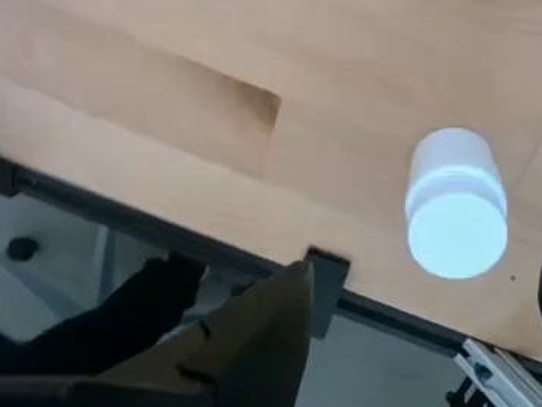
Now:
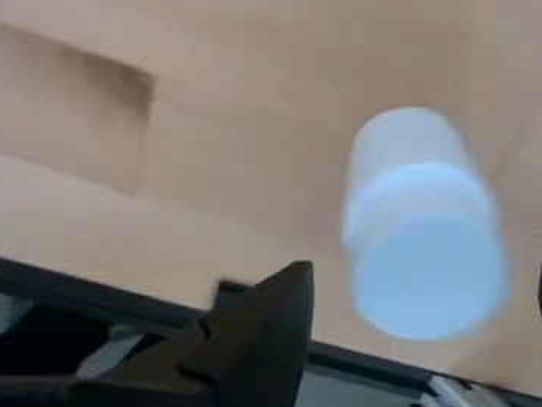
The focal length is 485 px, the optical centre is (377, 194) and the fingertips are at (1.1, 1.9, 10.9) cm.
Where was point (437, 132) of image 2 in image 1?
[474, 147]
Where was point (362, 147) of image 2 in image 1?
[419, 156]
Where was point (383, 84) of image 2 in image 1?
[437, 111]
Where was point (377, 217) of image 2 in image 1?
[423, 202]
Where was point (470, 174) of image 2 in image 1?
[494, 177]
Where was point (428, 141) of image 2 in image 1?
[466, 153]
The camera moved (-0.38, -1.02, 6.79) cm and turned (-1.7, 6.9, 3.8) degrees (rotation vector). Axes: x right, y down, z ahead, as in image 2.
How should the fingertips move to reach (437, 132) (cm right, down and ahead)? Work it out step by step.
In image 1: (474, 147)
Lens distortion: small
Without the rotation = (474, 147) rotated by (1.7, -6.9, -3.8) degrees = (411, 129)
Shift in x = 411 - 437 = -26 px
Pixels from centre = 411 - 377 = 34 px
Depth = (focal length · move right - pixels from centre · move ahead) / shift = (485 · (-0.38) - 34 · 6.79) / (-26) = (-184.3 - 230.86) / (-26) = -415.16 / (-26) = 16.0 cm
Right of the camera = (x - centre x) · depth / focal length = (437 - 377) · 16.0 / 485 = 2.0 cm
Down from the camera = (y - centre y) · depth / focal length = (132 - 194) · 16.0 / 485 = -2.0 cm
Offset = (right, down, depth) - fingertips = (2.0, -2.0, 16.0) - (1.1, 1.9, 10.9) = (0.9, -3.9, 5.1) cm
Between the fingers? no
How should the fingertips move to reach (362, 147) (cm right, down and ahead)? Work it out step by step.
In image 1: (419, 156)
Lens distortion: small
Without the rotation = (419, 156) rotated by (1.7, -6.9, -3.8) degrees = (357, 141)
Shift in y = 141 - 147 = -6 px, too small to triangulate
Estimated depth ≈ 15.6 cm
Right of the camera = (x - centre x) · depth / focal length = (362 - 377) · 15.6 / 485 = -0.5 cm
Down from the camera = (y - centre y) · depth / focal length = (147 - 194) · 15.6 / 485 = -1.5 cm
Offset = (right, down, depth) - fingertips = (-0.5, -1.5, 15.6) - (1.1, 1.9, 10.9) = (-1.6, -3.4, 4.7) cm
Between the fingers? no
